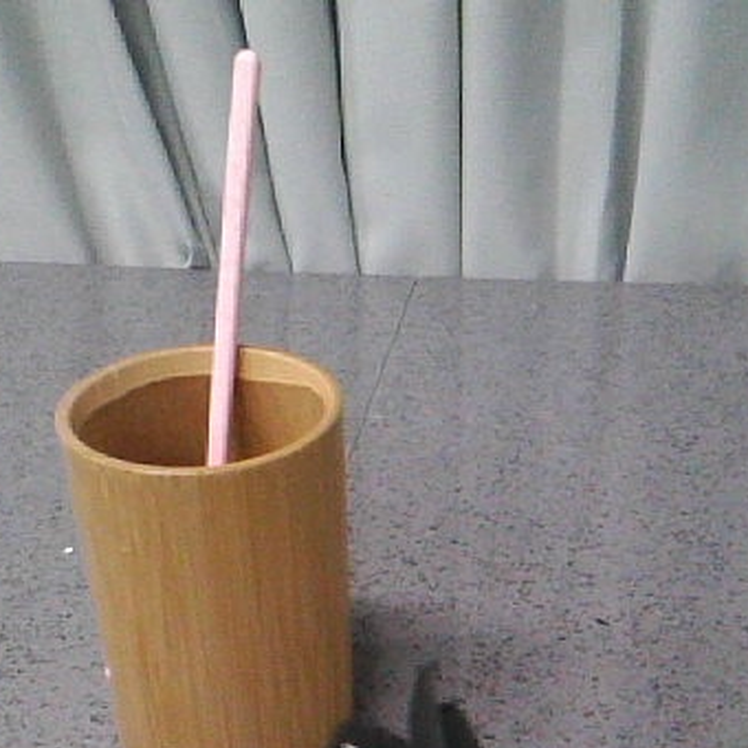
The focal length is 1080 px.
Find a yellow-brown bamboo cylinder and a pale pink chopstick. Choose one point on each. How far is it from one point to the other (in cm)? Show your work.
Yellow-brown bamboo cylinder: pixel (207, 581), depth ~ 29.5 cm
Pale pink chopstick: pixel (232, 251), depth ~ 32.4 cm
Difference across the image ~ 9.7 cm
Depth difference = 32.4 - 29.5 = 2.9 cm
Distance = sqrt(difference across the image**2 + depth difference**2) = sqrt(9.7**2 + 2.9**2) = 10.1 cm
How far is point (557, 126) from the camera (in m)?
0.692
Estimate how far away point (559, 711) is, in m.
0.384
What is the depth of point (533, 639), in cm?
41.8
